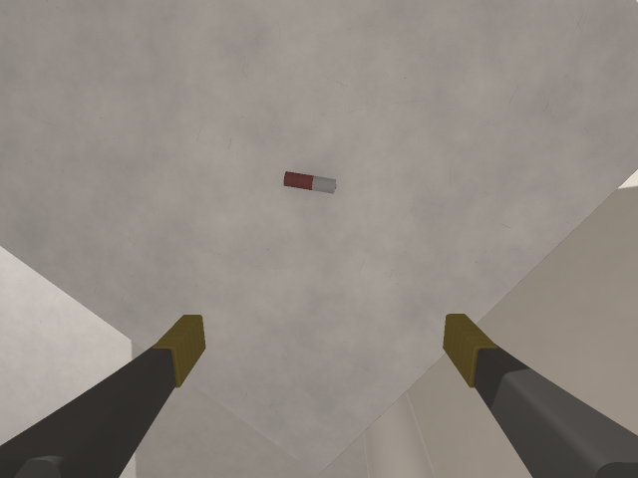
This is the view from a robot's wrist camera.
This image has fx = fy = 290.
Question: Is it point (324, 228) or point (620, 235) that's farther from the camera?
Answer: point (620, 235)

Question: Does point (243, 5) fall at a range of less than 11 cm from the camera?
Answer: No.

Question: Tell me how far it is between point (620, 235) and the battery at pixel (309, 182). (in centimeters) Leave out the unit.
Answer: 65.5

